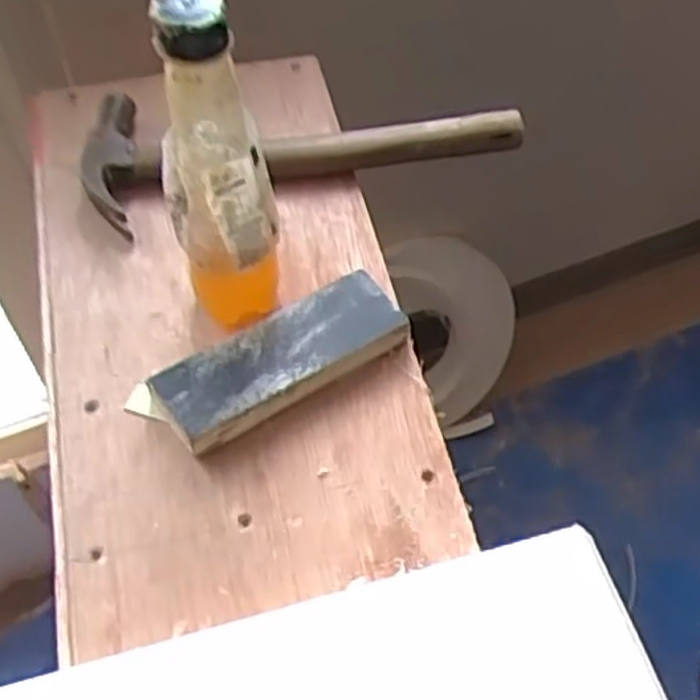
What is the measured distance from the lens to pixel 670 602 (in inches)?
47.86

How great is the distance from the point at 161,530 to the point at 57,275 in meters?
0.180

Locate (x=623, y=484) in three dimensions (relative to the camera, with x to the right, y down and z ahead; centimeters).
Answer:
(42.3, 20.8, 131.1)

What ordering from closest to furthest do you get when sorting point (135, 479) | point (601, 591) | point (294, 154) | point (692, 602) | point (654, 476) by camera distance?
point (601, 591)
point (135, 479)
point (294, 154)
point (692, 602)
point (654, 476)

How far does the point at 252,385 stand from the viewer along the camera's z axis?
461mm

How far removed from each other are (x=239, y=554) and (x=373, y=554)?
0.066 metres

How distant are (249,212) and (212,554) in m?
0.171

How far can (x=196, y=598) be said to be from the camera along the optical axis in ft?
1.367

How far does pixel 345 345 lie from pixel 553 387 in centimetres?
104.7

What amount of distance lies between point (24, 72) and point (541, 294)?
3.297 ft

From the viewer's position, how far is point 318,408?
0.481 metres

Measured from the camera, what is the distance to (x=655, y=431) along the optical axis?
1396 mm

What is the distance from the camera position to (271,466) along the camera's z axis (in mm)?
458

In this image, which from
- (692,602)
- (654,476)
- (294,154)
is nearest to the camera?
(294,154)

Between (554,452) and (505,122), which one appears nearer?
(505,122)

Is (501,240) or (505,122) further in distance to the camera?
(501,240)

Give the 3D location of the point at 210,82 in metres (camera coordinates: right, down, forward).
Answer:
(-0.060, -0.116, 0.383)

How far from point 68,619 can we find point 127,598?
0.028 m

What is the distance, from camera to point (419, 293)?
1243mm

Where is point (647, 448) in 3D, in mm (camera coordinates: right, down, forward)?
(481, 160, 1369)

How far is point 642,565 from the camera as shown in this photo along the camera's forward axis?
4.092 ft

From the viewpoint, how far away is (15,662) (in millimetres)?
1054

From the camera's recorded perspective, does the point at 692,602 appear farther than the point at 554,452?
No
